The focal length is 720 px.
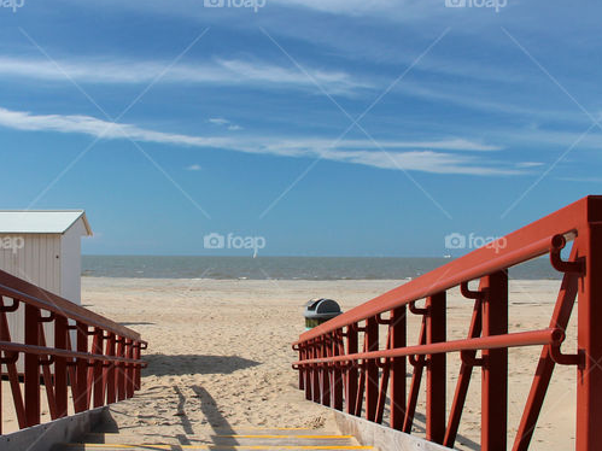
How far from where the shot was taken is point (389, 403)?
10.4 m

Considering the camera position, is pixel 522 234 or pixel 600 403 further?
pixel 522 234

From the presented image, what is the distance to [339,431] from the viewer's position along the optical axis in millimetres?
6566

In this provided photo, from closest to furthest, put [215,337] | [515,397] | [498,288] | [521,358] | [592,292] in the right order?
1. [592,292]
2. [498,288]
3. [515,397]
4. [521,358]
5. [215,337]

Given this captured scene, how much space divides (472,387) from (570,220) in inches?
324

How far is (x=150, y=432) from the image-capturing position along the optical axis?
7.58 metres

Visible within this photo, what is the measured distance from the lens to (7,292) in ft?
12.1

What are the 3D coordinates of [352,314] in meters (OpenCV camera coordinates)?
(0.40, 0.72, 5.80)

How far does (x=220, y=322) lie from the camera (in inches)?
774

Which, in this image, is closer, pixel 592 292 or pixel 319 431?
pixel 592 292

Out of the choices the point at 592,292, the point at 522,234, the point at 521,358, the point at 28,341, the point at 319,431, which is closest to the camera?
the point at 592,292

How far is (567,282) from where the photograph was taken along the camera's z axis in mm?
2576

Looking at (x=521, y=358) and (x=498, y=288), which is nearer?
(x=498, y=288)

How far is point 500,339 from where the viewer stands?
286cm

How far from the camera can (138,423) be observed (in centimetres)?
806

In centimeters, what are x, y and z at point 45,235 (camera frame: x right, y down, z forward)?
(-377, 15, 1021)

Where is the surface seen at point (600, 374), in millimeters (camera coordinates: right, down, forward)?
(946, 481, 2405)

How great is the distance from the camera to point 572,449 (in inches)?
266

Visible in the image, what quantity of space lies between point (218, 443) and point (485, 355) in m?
2.82

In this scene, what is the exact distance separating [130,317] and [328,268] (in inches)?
2163

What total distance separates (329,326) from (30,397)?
131 inches

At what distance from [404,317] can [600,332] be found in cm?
262

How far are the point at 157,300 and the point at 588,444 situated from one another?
2718 cm
